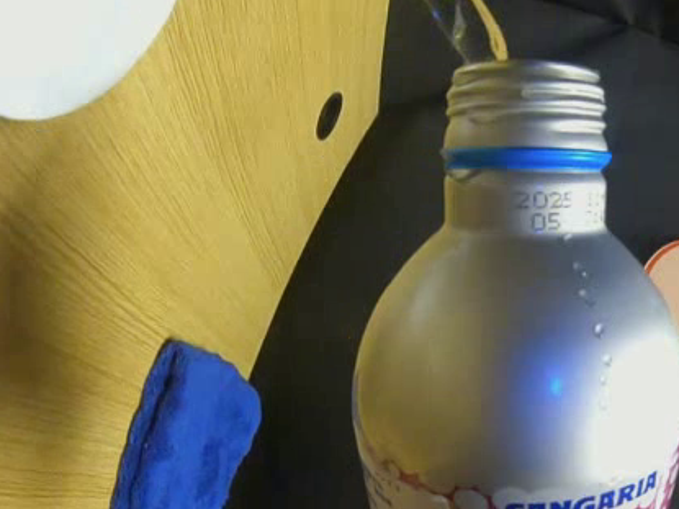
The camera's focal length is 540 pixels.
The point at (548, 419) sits 7 centimetres from the camera.
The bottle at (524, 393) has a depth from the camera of 7 centimetres.
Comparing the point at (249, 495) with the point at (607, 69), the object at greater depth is the point at (607, 69).
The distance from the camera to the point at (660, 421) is 7 centimetres.
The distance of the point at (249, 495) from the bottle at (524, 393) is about 46 centimetres.
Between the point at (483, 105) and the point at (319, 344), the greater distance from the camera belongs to the point at (319, 344).
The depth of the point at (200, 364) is 37 centimetres.
